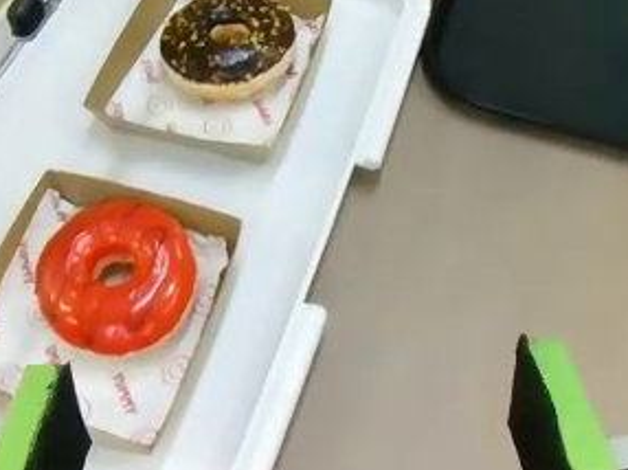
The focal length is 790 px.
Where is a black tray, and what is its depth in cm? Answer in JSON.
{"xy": [593, 18], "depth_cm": 56.2}
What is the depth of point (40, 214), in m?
0.474
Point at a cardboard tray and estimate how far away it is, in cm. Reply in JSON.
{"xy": [310, 3], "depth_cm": 55.8}
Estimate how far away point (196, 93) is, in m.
0.523
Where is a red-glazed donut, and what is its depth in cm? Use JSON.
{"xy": [119, 317], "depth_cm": 41.5}
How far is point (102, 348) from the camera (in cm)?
41.2
